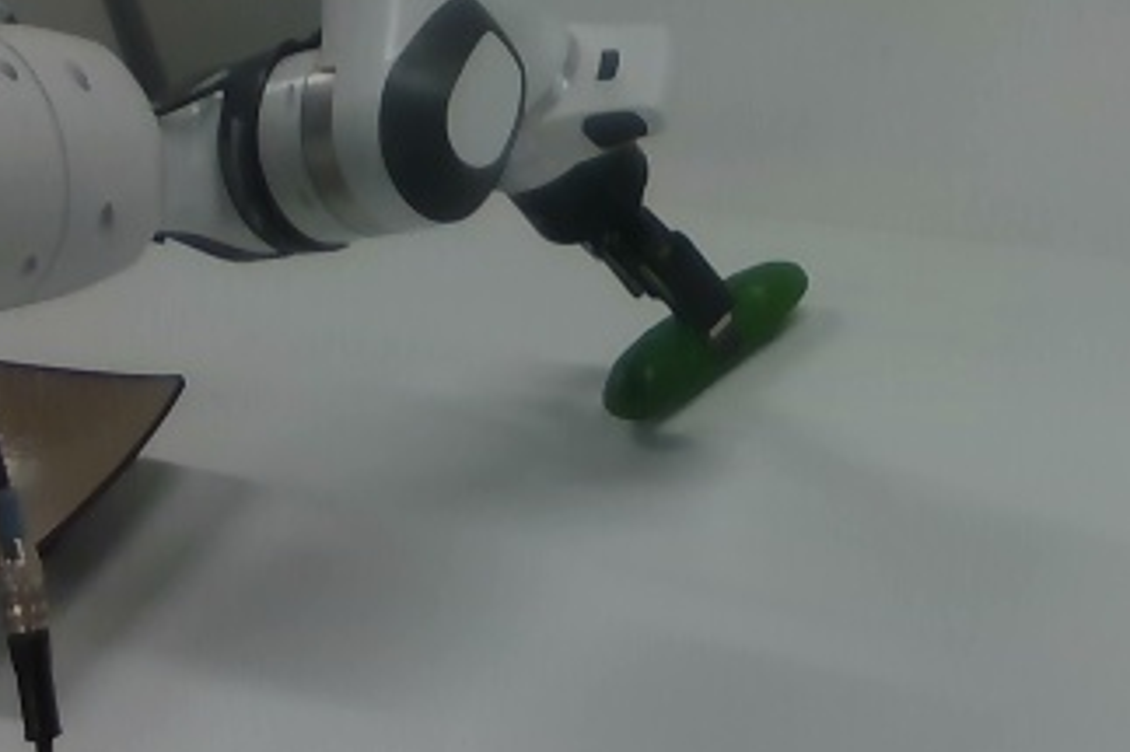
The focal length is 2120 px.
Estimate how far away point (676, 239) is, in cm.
114.8
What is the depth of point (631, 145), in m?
1.16
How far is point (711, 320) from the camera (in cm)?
117.3
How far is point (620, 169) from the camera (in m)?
1.15
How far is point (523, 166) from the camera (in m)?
1.11
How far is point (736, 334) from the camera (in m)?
1.21
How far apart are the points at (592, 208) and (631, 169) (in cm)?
3.1
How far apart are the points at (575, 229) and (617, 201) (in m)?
0.03
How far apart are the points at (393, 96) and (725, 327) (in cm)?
29.2
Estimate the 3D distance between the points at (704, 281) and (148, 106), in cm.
40.1
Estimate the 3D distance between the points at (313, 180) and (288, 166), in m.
0.01
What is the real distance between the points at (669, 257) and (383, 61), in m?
0.22
